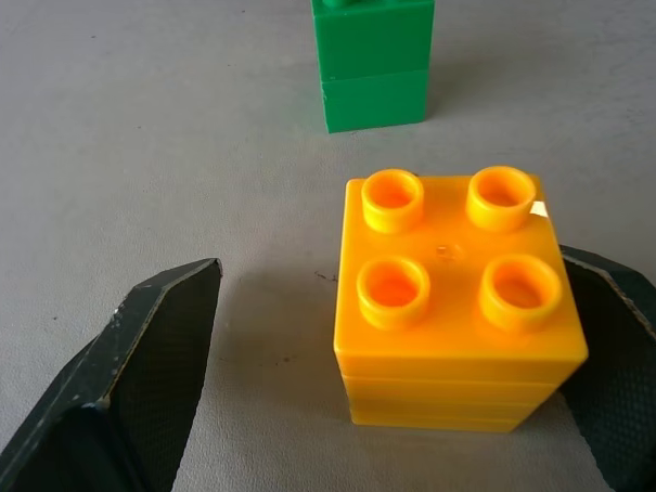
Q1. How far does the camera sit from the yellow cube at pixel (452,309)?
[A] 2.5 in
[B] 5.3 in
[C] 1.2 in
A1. [A] 2.5 in

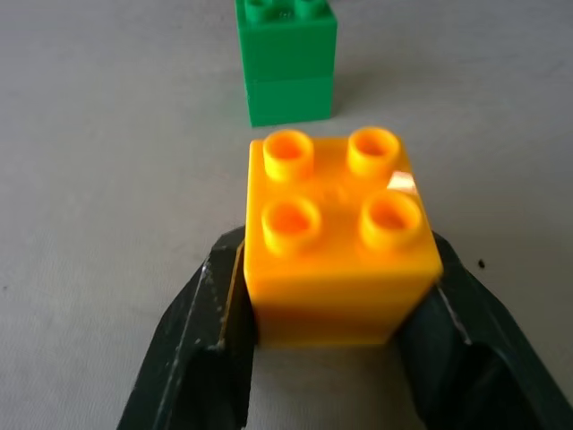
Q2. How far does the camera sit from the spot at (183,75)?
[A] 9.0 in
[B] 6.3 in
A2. [B] 6.3 in

